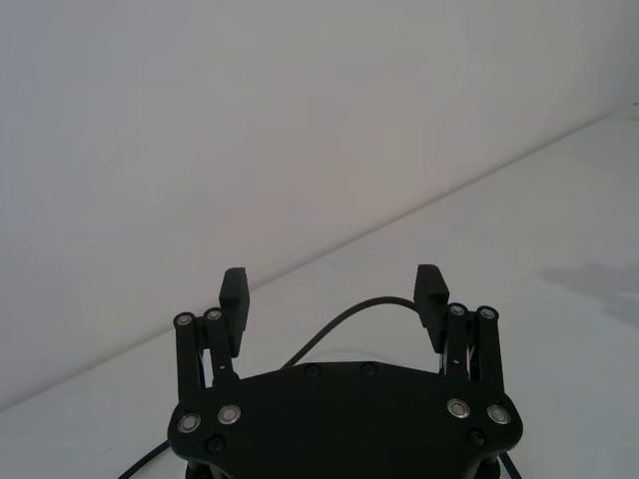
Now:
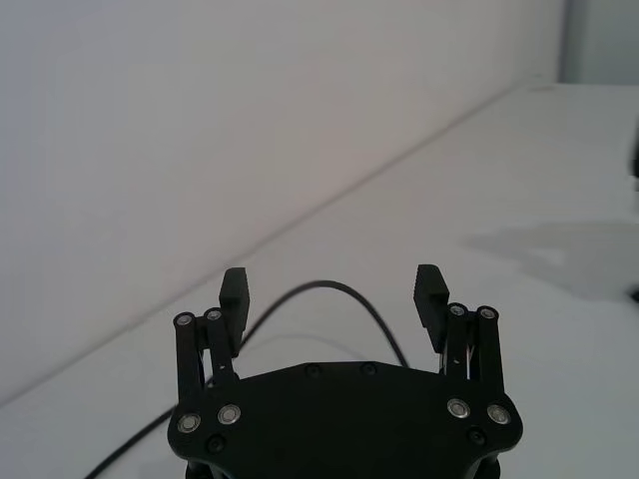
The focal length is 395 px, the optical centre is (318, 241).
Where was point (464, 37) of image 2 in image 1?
[557, 56]
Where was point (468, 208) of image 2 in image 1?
[549, 236]
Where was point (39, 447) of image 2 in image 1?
[104, 423]
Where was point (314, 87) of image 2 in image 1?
[395, 100]
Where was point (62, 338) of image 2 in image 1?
[133, 323]
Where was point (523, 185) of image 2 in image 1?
[614, 217]
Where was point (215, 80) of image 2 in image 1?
[300, 87]
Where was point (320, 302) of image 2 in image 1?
[383, 319]
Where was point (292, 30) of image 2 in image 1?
[379, 42]
